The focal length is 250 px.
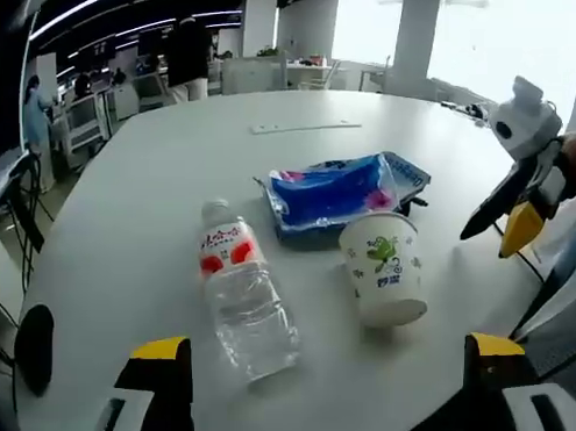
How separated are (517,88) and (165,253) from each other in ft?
1.377

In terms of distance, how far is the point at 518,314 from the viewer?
16.3 centimetres

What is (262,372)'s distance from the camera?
0.145 metres

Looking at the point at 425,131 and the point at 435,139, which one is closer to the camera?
the point at 435,139

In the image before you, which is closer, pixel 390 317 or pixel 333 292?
pixel 390 317

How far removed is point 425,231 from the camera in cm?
27.7

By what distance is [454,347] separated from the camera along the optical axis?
153mm

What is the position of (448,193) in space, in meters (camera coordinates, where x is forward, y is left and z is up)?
(0.356, -0.272, 0.043)

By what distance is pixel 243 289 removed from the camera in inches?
6.15

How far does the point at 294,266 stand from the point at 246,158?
0.264 meters

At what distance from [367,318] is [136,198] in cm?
37.1

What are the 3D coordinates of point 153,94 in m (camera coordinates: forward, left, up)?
(2.193, 1.550, 1.338)

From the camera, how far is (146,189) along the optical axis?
362 mm

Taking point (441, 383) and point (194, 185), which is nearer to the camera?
point (441, 383)

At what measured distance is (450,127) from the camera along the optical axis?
0.779 metres

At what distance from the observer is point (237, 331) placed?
0.467ft

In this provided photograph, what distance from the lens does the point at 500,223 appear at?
0.291 metres

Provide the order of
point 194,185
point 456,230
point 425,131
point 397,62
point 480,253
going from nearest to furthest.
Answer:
1. point 480,253
2. point 456,230
3. point 194,185
4. point 425,131
5. point 397,62

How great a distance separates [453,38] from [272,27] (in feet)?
13.789

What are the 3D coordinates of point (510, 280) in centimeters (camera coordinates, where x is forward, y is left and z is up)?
(20.1, -26.9, -7.7)

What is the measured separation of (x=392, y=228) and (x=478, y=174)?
0.440 metres

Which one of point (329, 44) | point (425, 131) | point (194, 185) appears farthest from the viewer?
point (329, 44)

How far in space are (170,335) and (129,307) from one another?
0.197 ft
